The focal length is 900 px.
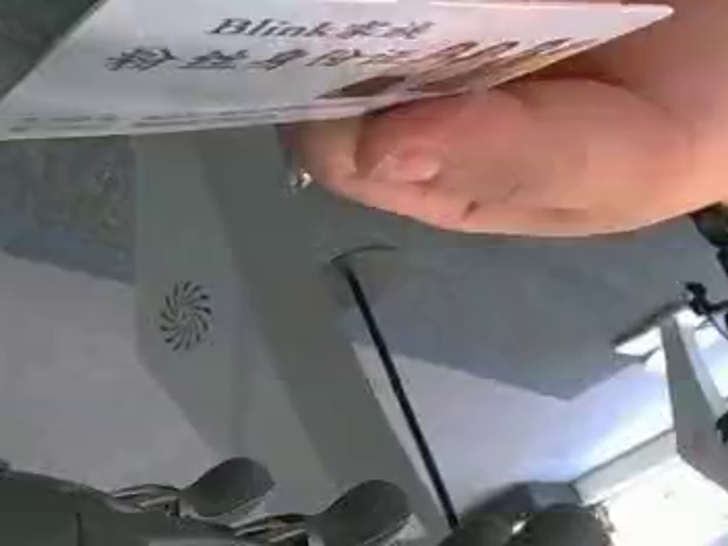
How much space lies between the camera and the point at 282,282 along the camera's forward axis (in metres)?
1.15

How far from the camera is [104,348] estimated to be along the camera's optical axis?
6.944 feet

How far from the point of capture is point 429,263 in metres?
2.39

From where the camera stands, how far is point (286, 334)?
1.08 metres

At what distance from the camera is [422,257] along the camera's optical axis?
2344 millimetres

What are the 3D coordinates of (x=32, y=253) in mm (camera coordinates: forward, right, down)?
(1720, -641, -37)

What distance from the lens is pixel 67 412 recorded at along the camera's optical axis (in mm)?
2321

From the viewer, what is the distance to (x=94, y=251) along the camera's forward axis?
1796 millimetres

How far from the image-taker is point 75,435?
2448 mm

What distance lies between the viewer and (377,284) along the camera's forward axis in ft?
7.76

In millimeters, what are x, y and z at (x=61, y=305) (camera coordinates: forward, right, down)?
(1906, -650, 70)

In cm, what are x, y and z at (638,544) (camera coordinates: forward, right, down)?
(540.1, 167.3, 166.5)
